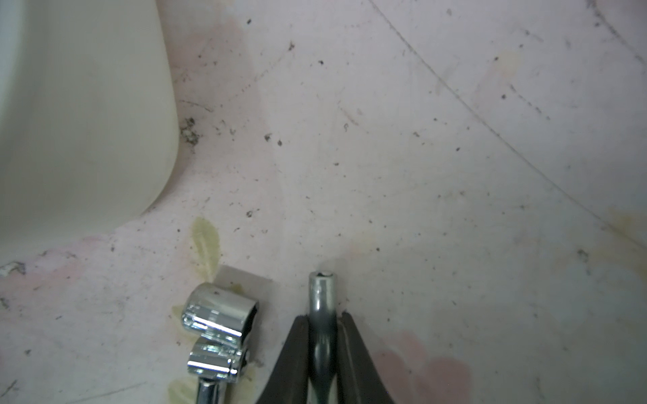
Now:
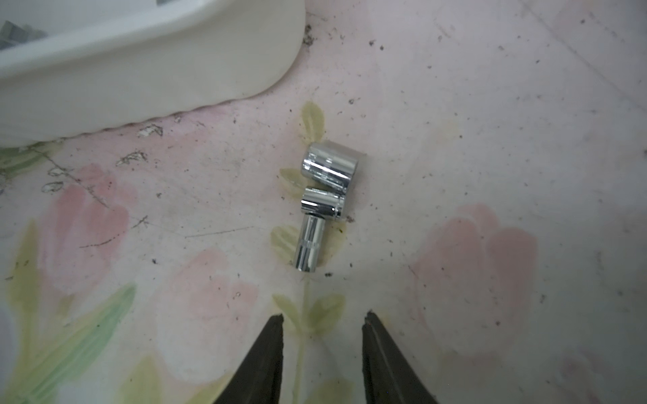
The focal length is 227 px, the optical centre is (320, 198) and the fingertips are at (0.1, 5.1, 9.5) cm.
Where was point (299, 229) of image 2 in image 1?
[196, 388]
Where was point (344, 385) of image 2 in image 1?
out of view
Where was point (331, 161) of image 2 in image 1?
[217, 311]
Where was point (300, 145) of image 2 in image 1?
[193, 274]
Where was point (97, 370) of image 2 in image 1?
out of view
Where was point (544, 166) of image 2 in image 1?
[473, 279]
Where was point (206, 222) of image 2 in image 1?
[89, 382]
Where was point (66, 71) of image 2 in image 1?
out of view
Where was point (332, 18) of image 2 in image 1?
[218, 108]
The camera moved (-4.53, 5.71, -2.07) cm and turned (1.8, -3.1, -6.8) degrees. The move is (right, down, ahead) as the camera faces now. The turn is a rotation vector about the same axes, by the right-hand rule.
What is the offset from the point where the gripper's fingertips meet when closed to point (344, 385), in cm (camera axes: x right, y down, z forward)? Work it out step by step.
Match in image 1: out of view, so can't triangulate
Estimated depth ≈ 11.1 cm
Right of the camera ≈ 1.2 cm
Down from the camera ≈ 8.6 cm
Offset = (right, down, depth) - fingertips = (1.2, 8.6, 11.1) - (0.1, 5.1, 9.5) = (1.1, 3.5, 1.6) cm
If I closed now, would that point be between the fingertips? no
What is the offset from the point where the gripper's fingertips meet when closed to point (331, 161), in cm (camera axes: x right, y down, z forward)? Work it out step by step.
Match in image 1: (217, 311)
Lens distortion: small
Corrected for the turn = (217, 311) rotated by (-1.8, 3.1, 6.8) degrees = (217, 305)
Shift in y = 305 - 161 = 144 px
Pixels from centre = 305 - 198 = 107 px
Depth = (focal length × move down - pixels from centre × move ahead) / shift = (227 × 5.71 - 107 × (-2.07)) / 144 = (1296.17 - (-221.49)) / 144 = 1517.66 / 144 = 10.5 cm
Right of the camera = (x - centre x) × depth / focal length = (331 - 320) × 10.5 / 227 = 0.5 cm
Down from the camera = (y - centre y) × depth / focal length = (161 - 198) × 10.5 / 227 = -1.7 cm
Offset = (right, down, depth) - fingertips = (0.5, -1.7, 10.5) - (0.1, 5.1, 9.5) = (0.4, -6.8, 1.0) cm
If I closed now, would that point be between the fingertips? no
